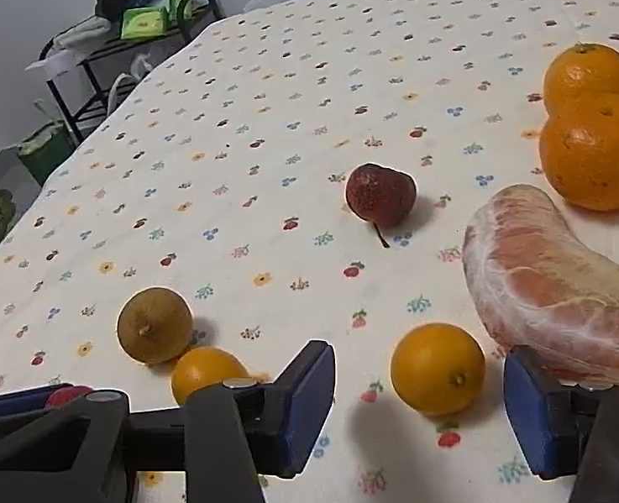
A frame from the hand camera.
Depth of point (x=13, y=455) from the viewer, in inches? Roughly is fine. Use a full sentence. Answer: In this image, the depth of point (x=13, y=455) is roughly 3 inches.
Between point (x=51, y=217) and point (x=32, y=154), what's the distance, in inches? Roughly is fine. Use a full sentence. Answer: Point (x=51, y=217) and point (x=32, y=154) sit about 76 inches from each other.
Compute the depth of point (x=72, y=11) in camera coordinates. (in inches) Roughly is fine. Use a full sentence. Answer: The depth of point (x=72, y=11) is 80 inches.
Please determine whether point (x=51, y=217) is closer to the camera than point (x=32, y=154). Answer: Yes.
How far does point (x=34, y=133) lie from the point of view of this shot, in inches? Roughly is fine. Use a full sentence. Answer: The camera sees point (x=34, y=133) at a depth of 88 inches.
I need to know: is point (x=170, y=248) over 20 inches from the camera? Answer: No.
